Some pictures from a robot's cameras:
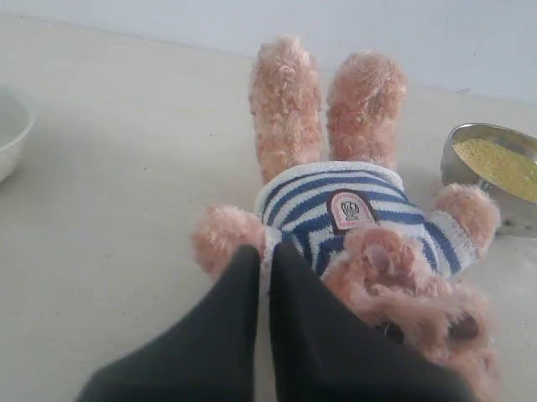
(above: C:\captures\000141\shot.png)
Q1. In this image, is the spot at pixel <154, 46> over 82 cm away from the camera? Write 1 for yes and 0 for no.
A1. 0

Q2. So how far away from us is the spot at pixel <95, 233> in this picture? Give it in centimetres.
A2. 33.2

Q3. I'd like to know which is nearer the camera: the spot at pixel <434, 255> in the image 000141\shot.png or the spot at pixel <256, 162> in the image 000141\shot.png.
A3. spot at pixel <434, 255> in the image 000141\shot.png

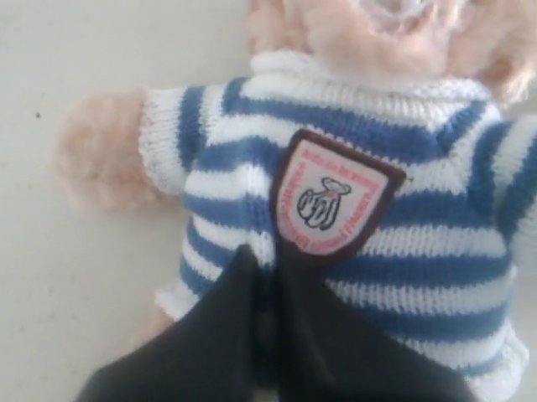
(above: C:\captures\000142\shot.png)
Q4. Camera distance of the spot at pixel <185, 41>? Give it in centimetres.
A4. 21.3

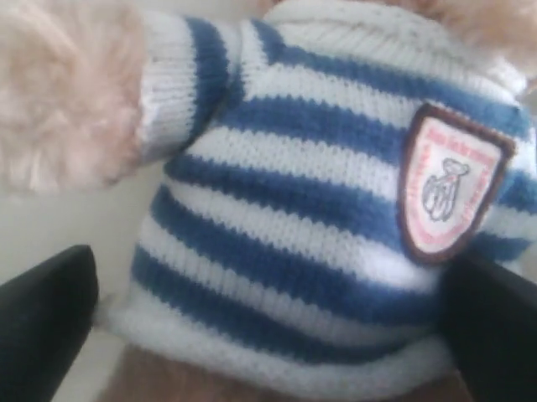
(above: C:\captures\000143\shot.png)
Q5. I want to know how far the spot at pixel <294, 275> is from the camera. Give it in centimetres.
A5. 8.3

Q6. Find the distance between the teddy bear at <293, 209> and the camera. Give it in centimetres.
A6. 8.2

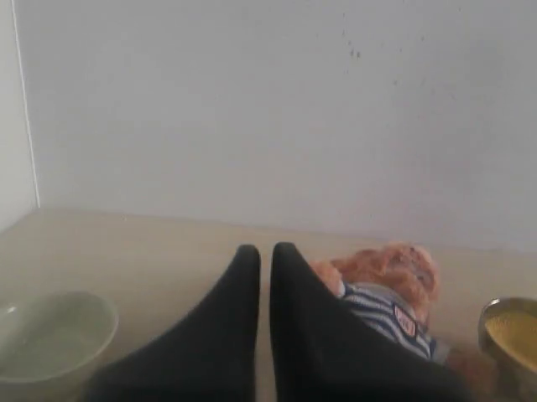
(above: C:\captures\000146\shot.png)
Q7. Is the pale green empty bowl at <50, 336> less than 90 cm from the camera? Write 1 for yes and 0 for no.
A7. 1

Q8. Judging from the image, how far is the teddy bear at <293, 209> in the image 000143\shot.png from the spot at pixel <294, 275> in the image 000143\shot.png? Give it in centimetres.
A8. 1.3

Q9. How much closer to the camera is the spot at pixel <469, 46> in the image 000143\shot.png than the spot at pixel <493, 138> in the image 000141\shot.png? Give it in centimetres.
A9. 37.5

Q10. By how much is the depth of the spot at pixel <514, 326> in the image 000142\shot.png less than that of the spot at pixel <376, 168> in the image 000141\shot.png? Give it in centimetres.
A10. 12.5

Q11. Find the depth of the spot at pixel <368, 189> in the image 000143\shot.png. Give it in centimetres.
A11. 8.1

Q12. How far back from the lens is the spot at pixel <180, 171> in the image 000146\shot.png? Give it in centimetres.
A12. 73.7

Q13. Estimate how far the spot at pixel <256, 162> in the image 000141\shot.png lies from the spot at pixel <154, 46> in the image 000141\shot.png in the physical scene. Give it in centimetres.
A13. 31.1

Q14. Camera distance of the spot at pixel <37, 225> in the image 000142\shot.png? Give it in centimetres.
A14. 19.2

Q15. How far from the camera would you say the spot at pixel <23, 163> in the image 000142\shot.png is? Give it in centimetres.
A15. 19.6

